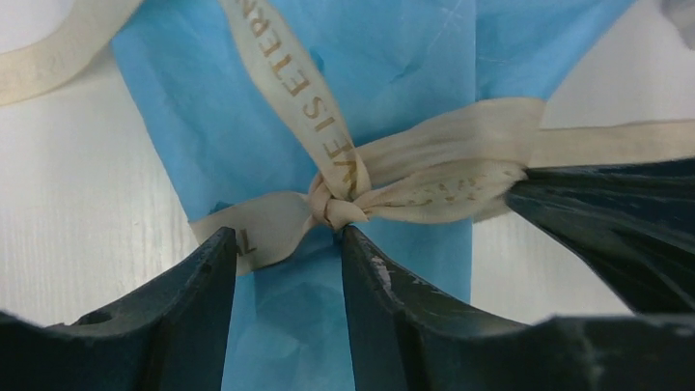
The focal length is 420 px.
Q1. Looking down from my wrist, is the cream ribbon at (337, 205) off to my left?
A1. nope

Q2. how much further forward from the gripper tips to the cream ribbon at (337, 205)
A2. approx. 5 mm

